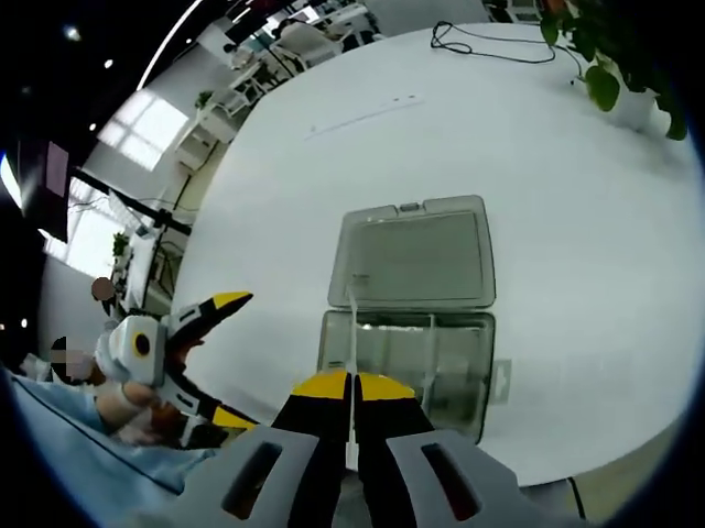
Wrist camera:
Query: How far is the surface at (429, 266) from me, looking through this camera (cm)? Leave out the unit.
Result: 21.9
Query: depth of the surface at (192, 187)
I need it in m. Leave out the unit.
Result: 3.383
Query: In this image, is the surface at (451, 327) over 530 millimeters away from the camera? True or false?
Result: false
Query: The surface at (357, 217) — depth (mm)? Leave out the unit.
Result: 275
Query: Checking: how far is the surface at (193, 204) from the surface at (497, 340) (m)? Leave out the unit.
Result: 3.969
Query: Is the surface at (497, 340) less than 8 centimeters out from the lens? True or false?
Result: false
